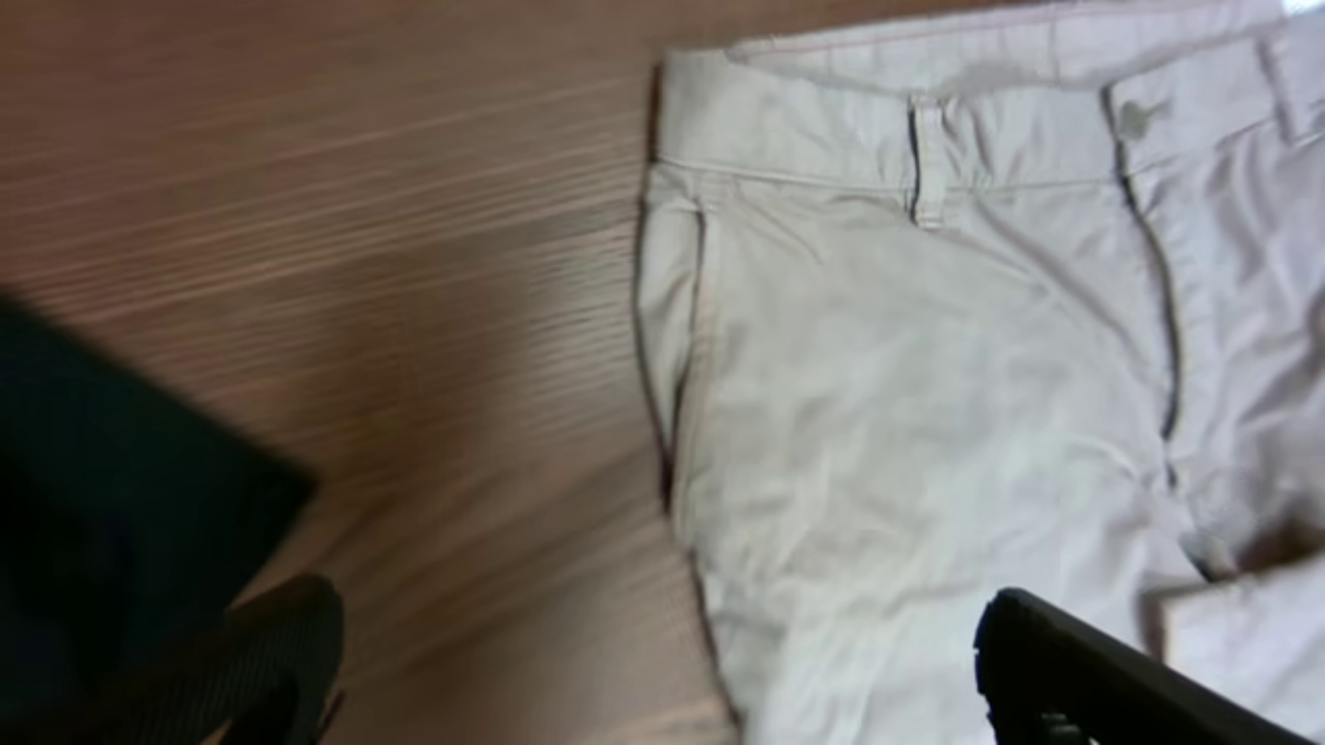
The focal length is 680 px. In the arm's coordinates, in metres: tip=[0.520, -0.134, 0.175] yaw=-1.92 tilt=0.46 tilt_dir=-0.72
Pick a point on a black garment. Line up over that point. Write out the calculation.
Black garment: pixel (150, 505)
Spot straight below the gripper: (583, 443)
Offset right in the picture ≈ -0.160 m
Offset up in the picture ≈ -0.020 m
Picture right, in the arm's axes = (cos(yaw), sin(yaw)) = (cos(-1.92), sin(-1.92)) = (-0.342, -0.940)
Picture up, in the arm's axes = (-sin(yaw), cos(yaw)) = (0.940, -0.342)
Move = offset right × picture right + offset up × picture up = -0.160 × (-0.342, -0.940) + (-0.020) × (0.940, -0.342) = (0.036, 0.157) m
Goal = tip + move = (0.520, -0.134) + (0.036, 0.157) = (0.556, 0.023) m
Length of the move = √(0.036² + 0.157²) = 0.161 m
Lined up before moving (within 0.02 m)? 0.161 ≥ 0.02, so no
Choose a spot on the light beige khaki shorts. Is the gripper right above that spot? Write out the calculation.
Light beige khaki shorts: pixel (982, 257)
Spot straight below the gripper: (583, 443)
Offset right in the picture ≈ 0.178 m
Offset up in the picture ≈ 0.082 m
Picture right, in the arm's axes = (cos(yaw), sin(yaw)) = (cos(-1.92), sin(-1.92)) = (-0.342, -0.940)
Picture up, in the arm's axes = (-sin(yaw), cos(yaw)) = (0.940, -0.342)
Move = offset right × picture right + offset up × picture up = 0.178 × (-0.342, -0.940) + 0.082 × (0.940, -0.342) = (0.016, -0.195) m
Goal = tip + move = (0.520, -0.134) + (0.016, -0.195) = (0.536, -0.329) m
Length of the move = √(0.016² + (-0.195)²) = 0.196 m
Lined up (within 0.02 m)? 0.196 ≥ 0.02, so no
